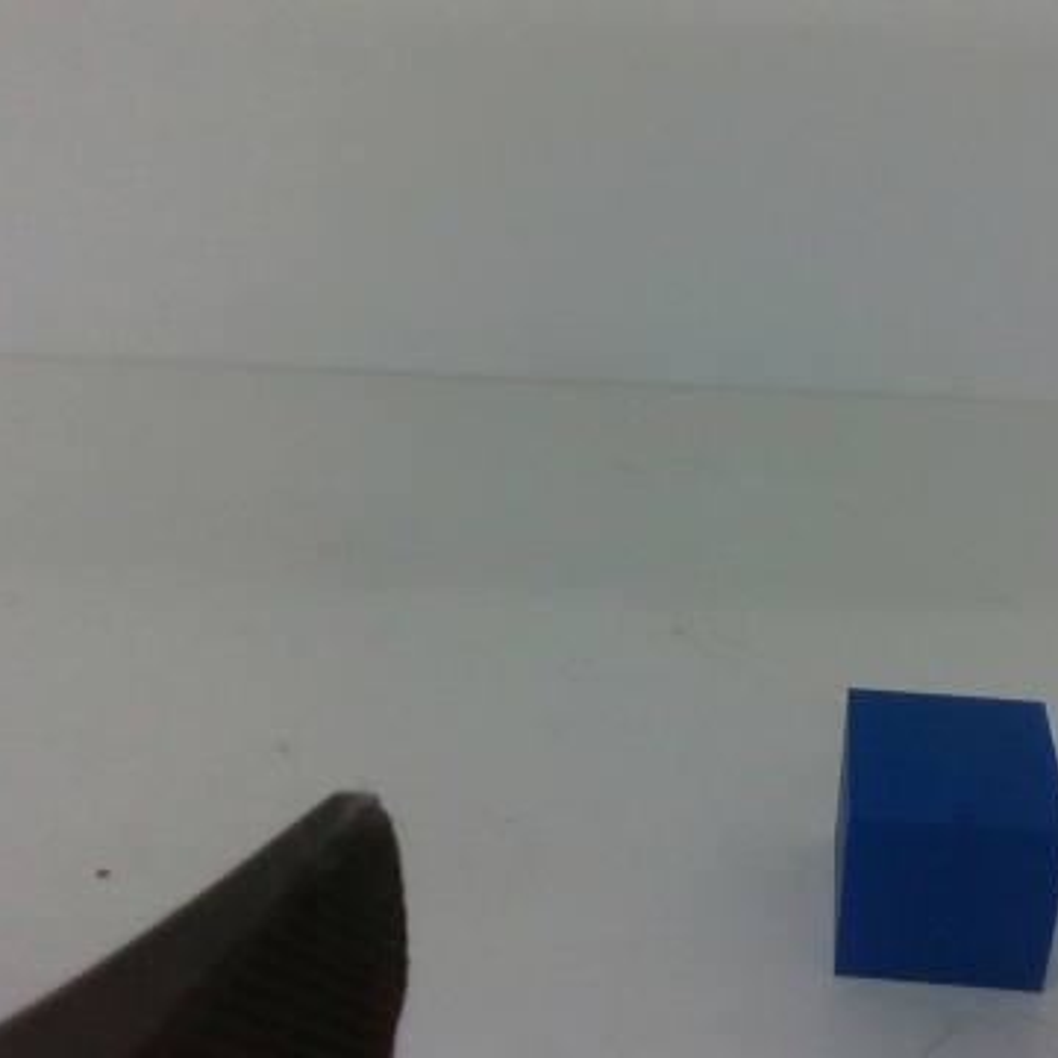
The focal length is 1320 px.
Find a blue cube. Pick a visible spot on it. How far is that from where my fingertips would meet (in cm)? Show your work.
Where the fingertips would meet: at (803, 894), depth ≈ 11.9 cm
Blue cube: at (953, 841), depth ≈ 28.7 cm
Forward = object depth - fingertip depth = 28.7 - 11.9 = 16.8 cm
Right of the fingertips ≈ 4.3 cm
Down from the fingertips ≈ 3.4 cm
Distance = sqrt(forward^2 + right^2 + down^2) = sqrt(16.8^2 + 4.3^2 + 3.4^2) = 17.7 cm
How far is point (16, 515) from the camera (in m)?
0.506
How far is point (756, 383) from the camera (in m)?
0.649
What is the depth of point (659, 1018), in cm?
30.4
